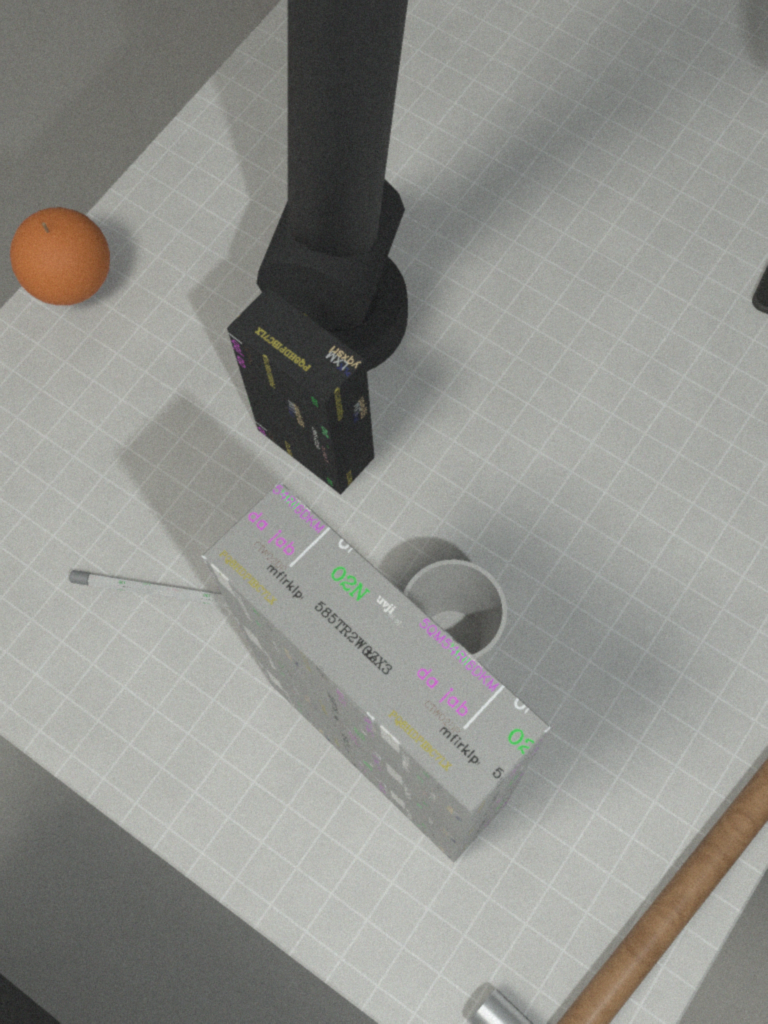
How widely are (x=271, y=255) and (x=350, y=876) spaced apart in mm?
428

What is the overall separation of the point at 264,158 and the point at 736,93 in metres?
0.408

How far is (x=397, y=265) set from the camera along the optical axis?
0.977 m

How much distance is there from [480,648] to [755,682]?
19.6 centimetres

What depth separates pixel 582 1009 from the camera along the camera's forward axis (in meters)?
0.757

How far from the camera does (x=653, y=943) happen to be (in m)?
0.767

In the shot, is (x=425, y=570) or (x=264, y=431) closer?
(x=425, y=570)

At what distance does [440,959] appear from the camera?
0.791m

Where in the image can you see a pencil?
[147,588]

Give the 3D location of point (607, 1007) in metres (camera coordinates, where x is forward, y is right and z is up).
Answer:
(0.755, 0.141, -0.312)

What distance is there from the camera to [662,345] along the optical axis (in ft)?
3.099

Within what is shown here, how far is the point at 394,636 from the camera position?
564 millimetres

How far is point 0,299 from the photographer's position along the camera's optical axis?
2037 mm

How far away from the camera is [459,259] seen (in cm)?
97.7

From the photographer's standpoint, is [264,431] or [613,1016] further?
[264,431]

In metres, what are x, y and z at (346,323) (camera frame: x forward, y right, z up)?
(0.867, -0.027, 0.136)

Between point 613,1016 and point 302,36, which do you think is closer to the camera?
point 302,36

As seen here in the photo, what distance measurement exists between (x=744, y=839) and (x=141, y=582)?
45.5 centimetres
